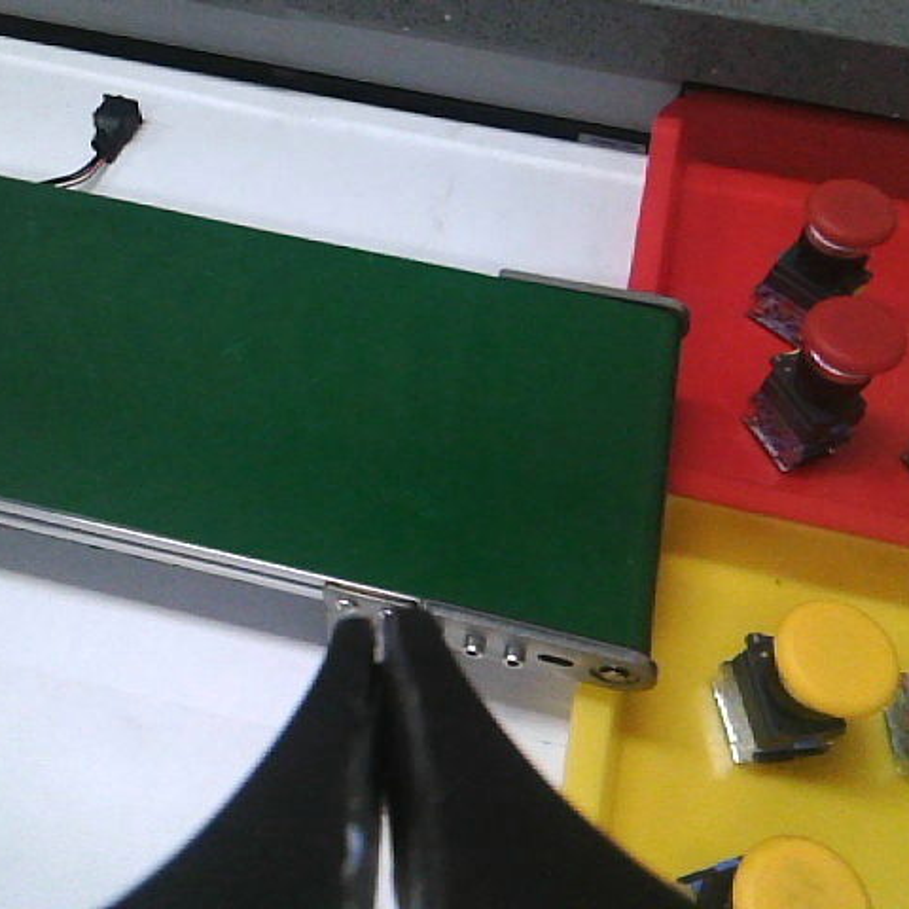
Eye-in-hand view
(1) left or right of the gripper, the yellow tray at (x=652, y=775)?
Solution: Right, that's it.
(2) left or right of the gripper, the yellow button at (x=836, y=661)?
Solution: Right, that's it.
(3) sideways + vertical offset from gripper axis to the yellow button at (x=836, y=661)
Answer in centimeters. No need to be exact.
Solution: Shift 14 centimeters right and 10 centimeters down.
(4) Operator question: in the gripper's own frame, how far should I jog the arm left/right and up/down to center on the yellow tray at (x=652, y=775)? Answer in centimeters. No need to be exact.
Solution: The gripper should go 10 centimeters right and 17 centimeters down.
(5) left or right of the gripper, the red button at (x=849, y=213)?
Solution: Right, that's it.
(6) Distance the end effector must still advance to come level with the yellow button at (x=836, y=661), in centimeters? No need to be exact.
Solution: The yellow button at (x=836, y=661): 15 centimeters.
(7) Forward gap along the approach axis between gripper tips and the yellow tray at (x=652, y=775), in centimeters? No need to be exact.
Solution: About 18 centimeters along the axis.
